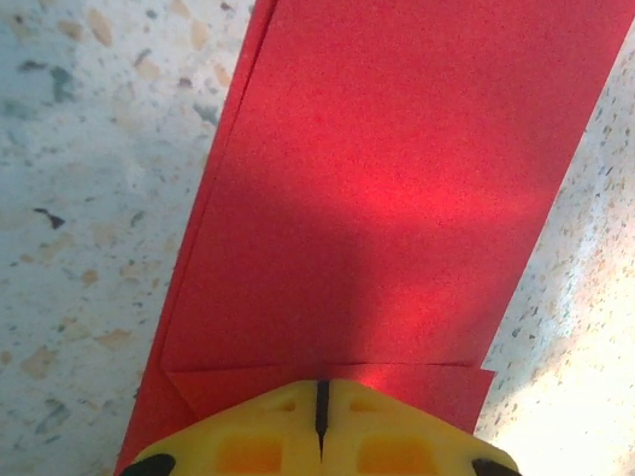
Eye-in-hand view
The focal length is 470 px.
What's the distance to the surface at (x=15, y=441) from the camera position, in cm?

Approx. 6.0 centimeters

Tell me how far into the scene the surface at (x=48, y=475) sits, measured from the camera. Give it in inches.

Approx. 2.6 inches

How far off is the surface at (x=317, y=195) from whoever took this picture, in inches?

Approx. 3.0 inches

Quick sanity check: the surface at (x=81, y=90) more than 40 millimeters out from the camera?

Yes

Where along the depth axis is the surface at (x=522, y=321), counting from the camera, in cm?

Approx. 14.0 centimeters

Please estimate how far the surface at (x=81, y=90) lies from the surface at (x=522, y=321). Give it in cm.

Approx. 13.1 centimeters

